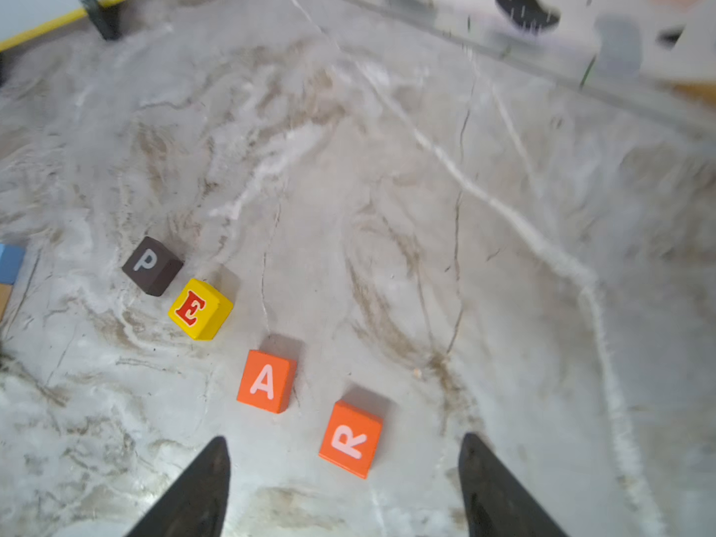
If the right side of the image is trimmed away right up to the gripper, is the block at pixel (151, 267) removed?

no

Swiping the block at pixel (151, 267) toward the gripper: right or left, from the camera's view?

right

